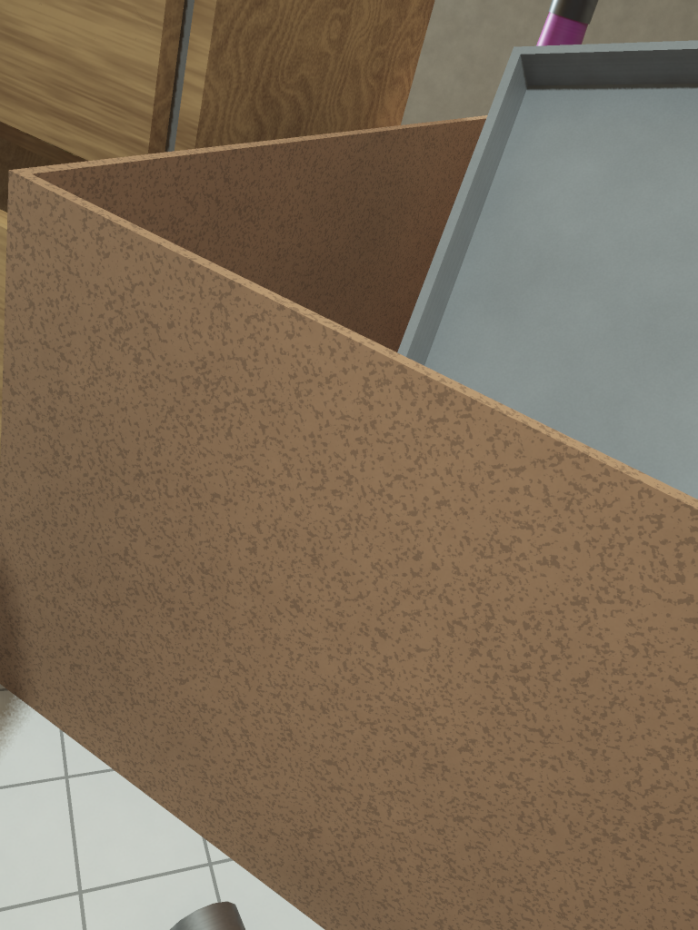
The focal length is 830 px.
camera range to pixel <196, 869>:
31 cm.
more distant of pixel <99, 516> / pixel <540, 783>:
Pixel <99, 516>.
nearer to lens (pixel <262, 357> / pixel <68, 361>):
Pixel <262, 357>.
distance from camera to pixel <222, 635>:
27 cm.
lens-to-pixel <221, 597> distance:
26 cm.
